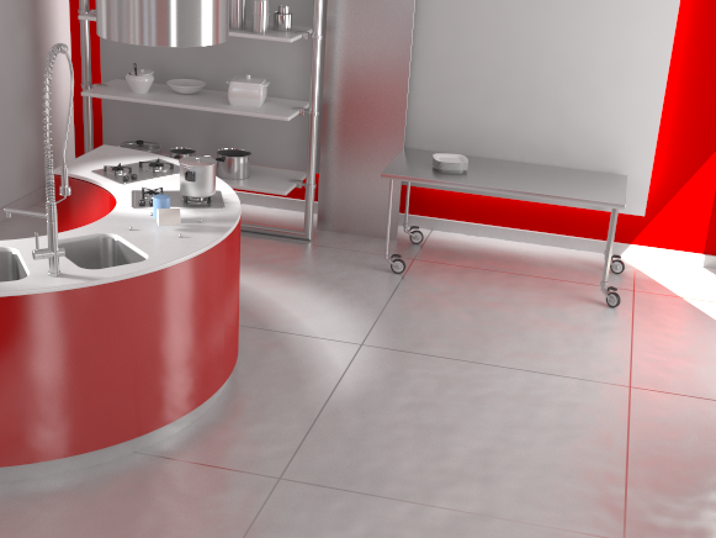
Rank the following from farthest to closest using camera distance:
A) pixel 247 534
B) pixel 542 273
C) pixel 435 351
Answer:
pixel 542 273 > pixel 435 351 > pixel 247 534

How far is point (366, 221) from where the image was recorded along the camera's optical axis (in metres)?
7.89

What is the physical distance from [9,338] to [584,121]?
4331 mm

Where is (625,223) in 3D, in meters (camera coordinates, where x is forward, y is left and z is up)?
(7.81, -1.92, 0.32)

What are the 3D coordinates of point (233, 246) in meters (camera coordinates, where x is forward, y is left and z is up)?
(5.29, 0.60, 0.11)

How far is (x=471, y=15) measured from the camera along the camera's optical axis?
7297 millimetres

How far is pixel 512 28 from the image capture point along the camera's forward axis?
7262 mm

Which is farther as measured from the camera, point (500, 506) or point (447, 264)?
point (447, 264)

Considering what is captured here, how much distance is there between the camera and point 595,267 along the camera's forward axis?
25.0 ft

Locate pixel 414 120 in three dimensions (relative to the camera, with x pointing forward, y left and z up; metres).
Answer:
(7.63, -0.40, 1.03)

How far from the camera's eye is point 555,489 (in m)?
4.84

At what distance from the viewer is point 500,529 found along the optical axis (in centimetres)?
452

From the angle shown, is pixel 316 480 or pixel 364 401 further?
pixel 364 401

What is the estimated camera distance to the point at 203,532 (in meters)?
4.39

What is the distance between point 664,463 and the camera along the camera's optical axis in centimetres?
511

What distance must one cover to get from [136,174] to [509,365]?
2.27 m

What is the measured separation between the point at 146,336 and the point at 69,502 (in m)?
0.76

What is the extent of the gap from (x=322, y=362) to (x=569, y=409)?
1349 mm

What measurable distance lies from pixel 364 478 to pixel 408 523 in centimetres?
39

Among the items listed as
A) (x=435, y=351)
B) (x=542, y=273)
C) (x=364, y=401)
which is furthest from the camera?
(x=542, y=273)

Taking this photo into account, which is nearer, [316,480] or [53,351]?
[53,351]

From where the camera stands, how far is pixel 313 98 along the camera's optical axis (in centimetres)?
740

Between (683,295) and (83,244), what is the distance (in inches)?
160
